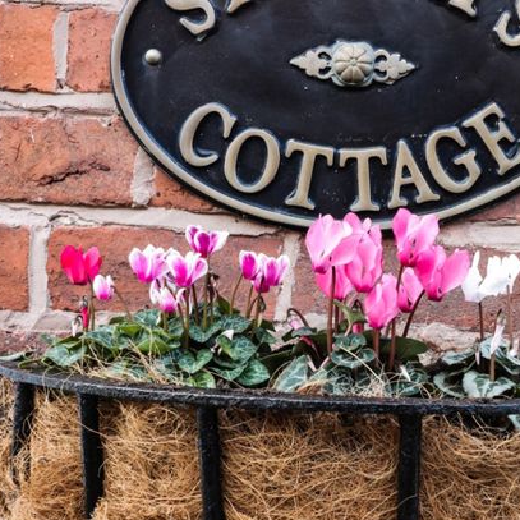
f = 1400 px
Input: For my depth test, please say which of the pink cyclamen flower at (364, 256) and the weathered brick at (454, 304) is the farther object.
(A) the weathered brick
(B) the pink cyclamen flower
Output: (A) the weathered brick
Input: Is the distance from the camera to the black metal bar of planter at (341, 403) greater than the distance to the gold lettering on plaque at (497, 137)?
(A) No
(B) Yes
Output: (A) No
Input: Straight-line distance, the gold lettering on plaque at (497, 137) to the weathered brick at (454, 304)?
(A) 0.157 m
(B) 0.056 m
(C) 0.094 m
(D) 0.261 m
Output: (A) 0.157 m
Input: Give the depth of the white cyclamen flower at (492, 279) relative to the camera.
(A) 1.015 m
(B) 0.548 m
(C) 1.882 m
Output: (A) 1.015 m
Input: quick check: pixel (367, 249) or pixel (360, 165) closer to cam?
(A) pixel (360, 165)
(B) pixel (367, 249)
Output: (B) pixel (367, 249)
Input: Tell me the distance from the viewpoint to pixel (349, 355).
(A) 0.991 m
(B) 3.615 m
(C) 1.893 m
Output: (A) 0.991 m
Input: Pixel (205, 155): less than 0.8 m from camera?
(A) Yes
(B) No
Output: (B) No
